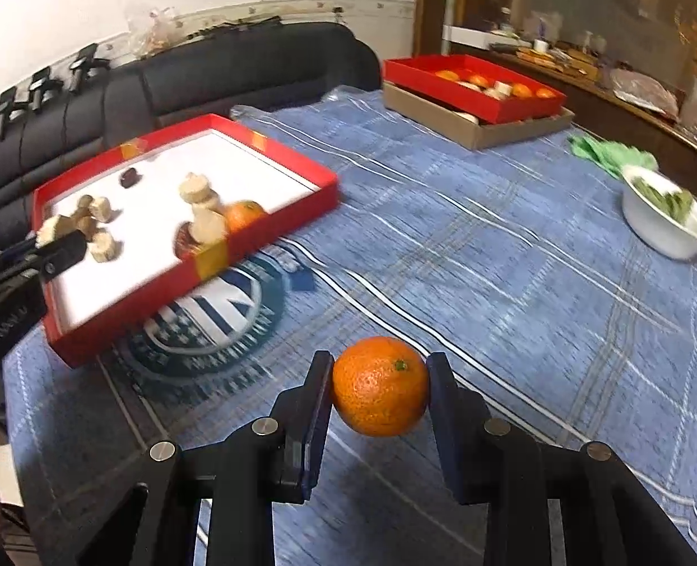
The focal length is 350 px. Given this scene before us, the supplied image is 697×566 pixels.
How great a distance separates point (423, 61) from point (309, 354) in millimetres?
575

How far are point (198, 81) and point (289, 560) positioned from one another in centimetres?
126.7

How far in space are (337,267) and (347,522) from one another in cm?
16.5

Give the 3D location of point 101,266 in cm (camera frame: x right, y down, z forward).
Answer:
(-20.7, -1.3, 23.3)

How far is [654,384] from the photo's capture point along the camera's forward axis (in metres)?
0.16

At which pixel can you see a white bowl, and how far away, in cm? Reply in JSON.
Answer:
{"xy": [669, 220], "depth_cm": 21.9}

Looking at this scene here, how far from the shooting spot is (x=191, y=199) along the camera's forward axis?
24.5 cm

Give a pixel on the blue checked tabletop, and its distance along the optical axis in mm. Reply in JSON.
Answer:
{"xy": [523, 263], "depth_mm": 246}

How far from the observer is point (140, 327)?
20.4 centimetres

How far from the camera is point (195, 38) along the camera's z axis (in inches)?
38.71

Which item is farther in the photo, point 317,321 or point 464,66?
point 464,66

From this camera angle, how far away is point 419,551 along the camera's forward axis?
11.5cm

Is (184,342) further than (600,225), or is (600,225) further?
(600,225)

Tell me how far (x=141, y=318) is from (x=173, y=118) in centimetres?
105.6

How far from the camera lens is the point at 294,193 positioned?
31.0 centimetres

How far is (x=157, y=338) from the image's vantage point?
199 millimetres

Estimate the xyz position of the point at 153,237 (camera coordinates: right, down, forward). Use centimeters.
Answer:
(-16.7, -3.8, 25.9)

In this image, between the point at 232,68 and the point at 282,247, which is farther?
the point at 232,68

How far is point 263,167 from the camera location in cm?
34.6

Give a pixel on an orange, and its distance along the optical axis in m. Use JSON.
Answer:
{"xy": [381, 386], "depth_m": 0.097}
